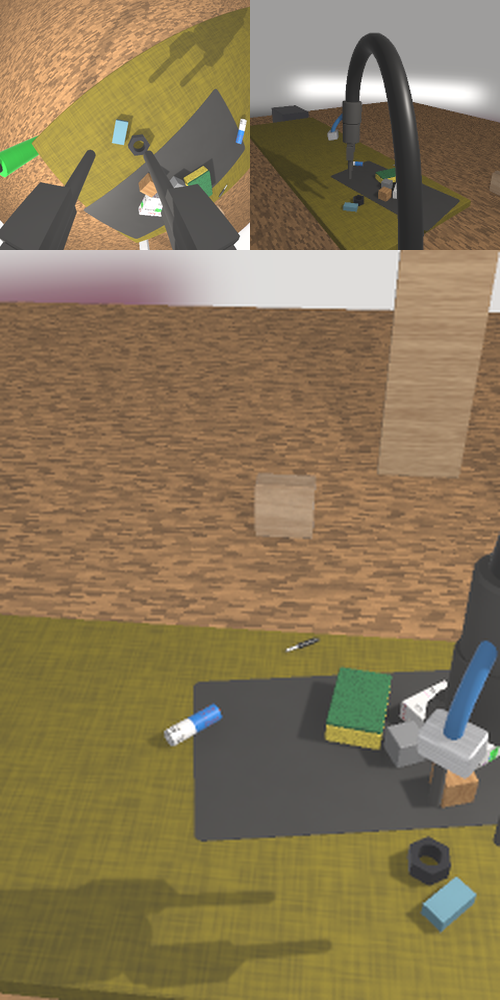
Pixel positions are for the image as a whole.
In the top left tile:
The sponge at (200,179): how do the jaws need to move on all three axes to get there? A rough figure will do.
right 20 cm, then down 12 cm, then forward 9 cm
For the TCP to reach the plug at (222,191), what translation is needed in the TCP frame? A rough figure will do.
right 35 cm, then down 22 cm, then forward 11 cm
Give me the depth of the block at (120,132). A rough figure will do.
25 cm
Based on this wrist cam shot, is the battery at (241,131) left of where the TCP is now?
no
